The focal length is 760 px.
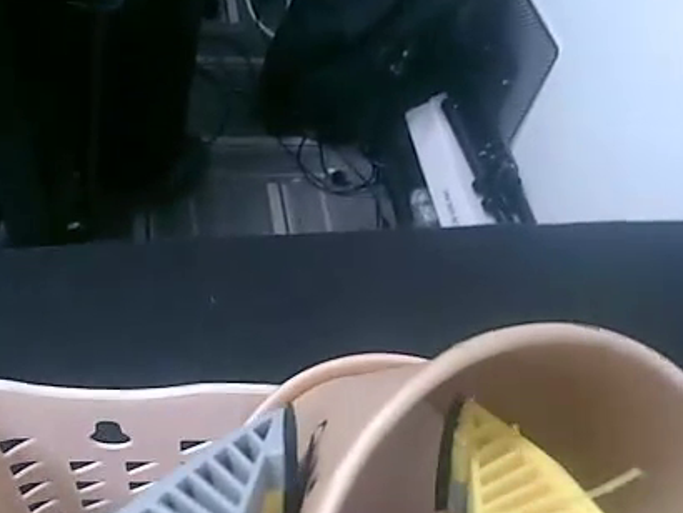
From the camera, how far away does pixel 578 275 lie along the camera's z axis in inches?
17.55

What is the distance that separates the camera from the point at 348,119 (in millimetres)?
1401

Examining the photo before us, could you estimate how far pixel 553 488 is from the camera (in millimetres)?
98

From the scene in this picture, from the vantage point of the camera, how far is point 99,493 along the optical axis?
0.243 meters

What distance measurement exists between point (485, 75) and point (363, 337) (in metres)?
0.980

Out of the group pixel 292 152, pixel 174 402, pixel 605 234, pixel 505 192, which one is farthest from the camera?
pixel 292 152

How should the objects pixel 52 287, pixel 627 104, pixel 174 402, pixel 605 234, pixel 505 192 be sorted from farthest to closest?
pixel 505 192, pixel 627 104, pixel 605 234, pixel 52 287, pixel 174 402

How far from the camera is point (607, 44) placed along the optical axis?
1006 millimetres

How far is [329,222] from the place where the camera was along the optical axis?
1.348 meters

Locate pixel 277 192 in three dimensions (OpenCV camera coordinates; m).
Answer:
(-0.115, -0.115, 1.370)

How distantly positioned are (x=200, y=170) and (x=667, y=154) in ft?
2.590

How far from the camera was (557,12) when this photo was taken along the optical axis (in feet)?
3.623

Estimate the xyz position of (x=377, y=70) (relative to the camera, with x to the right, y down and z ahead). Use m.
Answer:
(0.062, -0.317, 1.308)

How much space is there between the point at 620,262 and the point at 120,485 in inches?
13.03

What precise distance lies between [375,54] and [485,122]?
0.217 m

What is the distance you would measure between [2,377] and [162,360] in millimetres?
72

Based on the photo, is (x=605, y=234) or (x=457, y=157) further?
(x=457, y=157)

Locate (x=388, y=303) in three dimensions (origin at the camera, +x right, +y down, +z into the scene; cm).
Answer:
(2.6, 2.6, 41.4)

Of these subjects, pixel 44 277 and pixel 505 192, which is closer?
pixel 44 277

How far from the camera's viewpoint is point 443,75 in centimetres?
129.9

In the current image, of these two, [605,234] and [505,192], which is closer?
[605,234]

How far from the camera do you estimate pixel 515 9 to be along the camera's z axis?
1.188m

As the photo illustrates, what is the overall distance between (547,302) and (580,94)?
2.350 feet
